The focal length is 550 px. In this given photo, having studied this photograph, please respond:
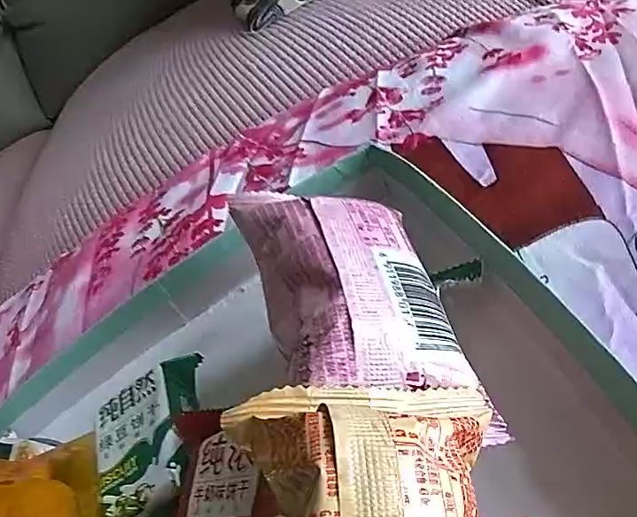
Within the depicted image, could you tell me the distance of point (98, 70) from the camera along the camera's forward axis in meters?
0.80

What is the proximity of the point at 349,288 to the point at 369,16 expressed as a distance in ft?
1.20

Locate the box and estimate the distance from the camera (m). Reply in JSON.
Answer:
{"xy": [563, 340], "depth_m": 0.160}

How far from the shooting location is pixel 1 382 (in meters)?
0.32

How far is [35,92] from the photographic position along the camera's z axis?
2.835 ft

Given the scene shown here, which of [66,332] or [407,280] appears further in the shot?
[66,332]

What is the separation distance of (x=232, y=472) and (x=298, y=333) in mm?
50

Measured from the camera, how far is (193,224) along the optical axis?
0.32 metres

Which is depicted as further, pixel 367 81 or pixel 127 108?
pixel 127 108

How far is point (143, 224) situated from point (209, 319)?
0.12 m

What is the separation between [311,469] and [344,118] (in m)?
0.27

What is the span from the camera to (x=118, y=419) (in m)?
0.20

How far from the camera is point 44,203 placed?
0.49 meters

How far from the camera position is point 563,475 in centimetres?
14.3

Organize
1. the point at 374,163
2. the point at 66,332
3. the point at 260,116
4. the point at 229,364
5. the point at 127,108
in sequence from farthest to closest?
1. the point at 127,108
2. the point at 260,116
3. the point at 66,332
4. the point at 374,163
5. the point at 229,364

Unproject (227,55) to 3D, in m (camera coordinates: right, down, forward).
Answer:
(-0.087, -0.193, 0.483)

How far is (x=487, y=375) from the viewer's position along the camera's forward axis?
17.7 cm

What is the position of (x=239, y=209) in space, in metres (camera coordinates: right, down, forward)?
(-0.027, -0.018, 0.189)
